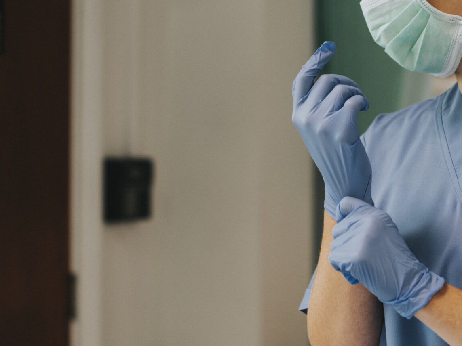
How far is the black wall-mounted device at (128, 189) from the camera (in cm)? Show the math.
Edges: (126, 156), (126, 221)
True size: about 18.4 cm
Size in pixels = 221 - 156 = 65 px
Focal length: about 820 px
Distance from the camera = focal length * true size / size in pixels = 820 * 18.4 / 65 = 232.1 cm
